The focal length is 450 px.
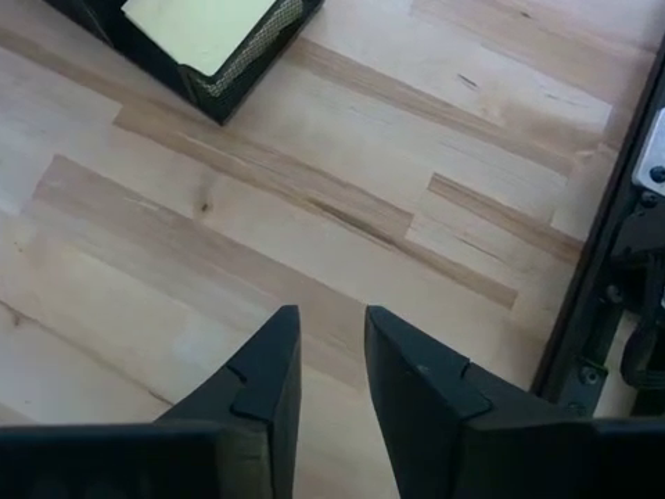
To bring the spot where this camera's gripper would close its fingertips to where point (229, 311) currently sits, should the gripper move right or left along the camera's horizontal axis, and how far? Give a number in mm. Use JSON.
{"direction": "left", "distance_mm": 60}

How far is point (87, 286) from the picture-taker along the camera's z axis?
243mm

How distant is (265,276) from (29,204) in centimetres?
14.3

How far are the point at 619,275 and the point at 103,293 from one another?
0.895 feet

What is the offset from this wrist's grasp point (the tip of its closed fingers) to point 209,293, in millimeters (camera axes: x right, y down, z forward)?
(-71, 6, 139)

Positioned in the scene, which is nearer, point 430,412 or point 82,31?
point 430,412

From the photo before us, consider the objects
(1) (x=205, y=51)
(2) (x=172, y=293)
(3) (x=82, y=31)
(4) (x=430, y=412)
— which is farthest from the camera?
(3) (x=82, y=31)

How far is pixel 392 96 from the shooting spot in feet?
0.910

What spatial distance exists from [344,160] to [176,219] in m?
0.103

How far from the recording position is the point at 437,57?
0.284 metres

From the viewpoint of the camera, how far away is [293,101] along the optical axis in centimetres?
27.2

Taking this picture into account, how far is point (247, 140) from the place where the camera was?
26.5 cm

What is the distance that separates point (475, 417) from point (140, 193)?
0.239 m

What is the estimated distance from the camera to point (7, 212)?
245 millimetres

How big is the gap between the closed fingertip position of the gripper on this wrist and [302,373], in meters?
0.146

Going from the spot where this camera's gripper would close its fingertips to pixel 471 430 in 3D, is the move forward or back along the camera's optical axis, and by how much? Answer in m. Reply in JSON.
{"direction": "back", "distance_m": 0.050}

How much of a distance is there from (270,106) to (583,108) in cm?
19.2

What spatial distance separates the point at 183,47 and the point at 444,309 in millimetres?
198

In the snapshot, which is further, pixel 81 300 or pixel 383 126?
pixel 383 126

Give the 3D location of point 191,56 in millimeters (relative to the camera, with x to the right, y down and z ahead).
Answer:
(-72, -98, 224)

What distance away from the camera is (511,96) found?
284 mm

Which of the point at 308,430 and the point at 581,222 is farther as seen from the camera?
the point at 581,222

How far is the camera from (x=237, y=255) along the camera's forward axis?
0.253m

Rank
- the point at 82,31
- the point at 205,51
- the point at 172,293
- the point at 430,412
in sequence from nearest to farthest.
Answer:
the point at 430,412 < the point at 205,51 < the point at 172,293 < the point at 82,31

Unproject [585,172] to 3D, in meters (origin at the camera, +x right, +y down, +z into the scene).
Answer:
(0.151, -0.046, 0.280)

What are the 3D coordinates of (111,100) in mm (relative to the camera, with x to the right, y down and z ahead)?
(-133, -90, 262)

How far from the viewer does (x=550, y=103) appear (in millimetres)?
286
